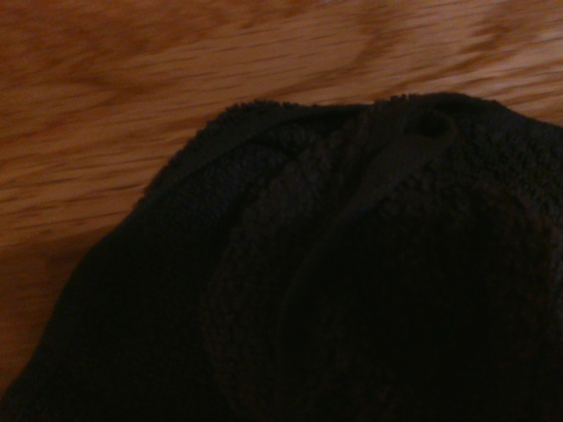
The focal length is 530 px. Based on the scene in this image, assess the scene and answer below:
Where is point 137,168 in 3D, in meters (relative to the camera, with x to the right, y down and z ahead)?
(-0.048, -0.012, 0.176)

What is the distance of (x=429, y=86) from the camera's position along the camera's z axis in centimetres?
17.8

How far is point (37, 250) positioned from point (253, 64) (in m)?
0.09

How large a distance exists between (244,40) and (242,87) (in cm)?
1.6

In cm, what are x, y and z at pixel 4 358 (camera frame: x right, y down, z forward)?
(-8.8, 4.8, 17.0)

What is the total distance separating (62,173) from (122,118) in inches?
1.05

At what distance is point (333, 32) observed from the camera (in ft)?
0.59

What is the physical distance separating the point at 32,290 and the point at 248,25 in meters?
0.11

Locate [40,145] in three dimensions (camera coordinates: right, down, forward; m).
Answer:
(-0.079, -0.020, 0.177)

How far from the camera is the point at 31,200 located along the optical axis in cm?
17.5

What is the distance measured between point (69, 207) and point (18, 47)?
0.188ft

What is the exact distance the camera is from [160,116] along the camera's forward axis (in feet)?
0.58

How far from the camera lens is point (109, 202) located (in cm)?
17.5

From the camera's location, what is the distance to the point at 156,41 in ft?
0.59

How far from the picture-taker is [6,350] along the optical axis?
0.558 ft

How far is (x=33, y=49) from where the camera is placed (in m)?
0.18

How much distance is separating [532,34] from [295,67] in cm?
8.0

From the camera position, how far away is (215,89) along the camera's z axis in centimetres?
17.8
